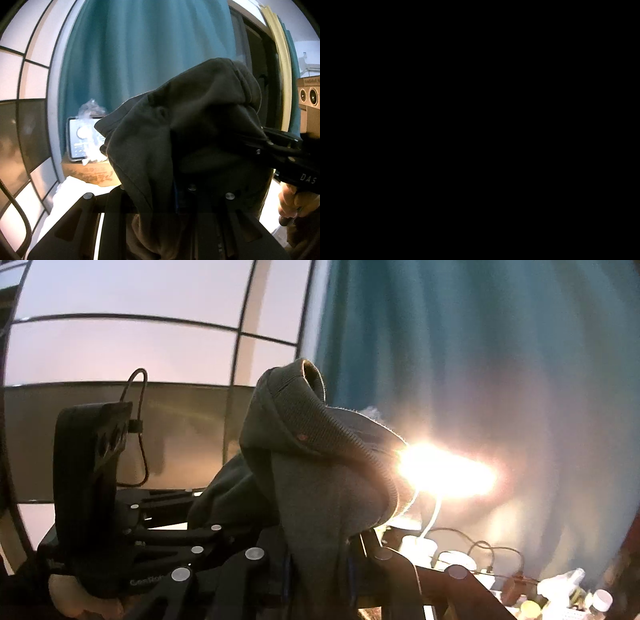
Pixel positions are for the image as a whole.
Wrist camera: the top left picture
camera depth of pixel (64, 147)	394 millimetres
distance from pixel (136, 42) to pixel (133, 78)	195 millimetres
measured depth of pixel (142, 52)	491 millimetres
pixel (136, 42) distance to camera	471 millimetres
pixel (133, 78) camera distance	518 millimetres
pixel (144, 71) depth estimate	518 millimetres
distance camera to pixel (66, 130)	381 millimetres
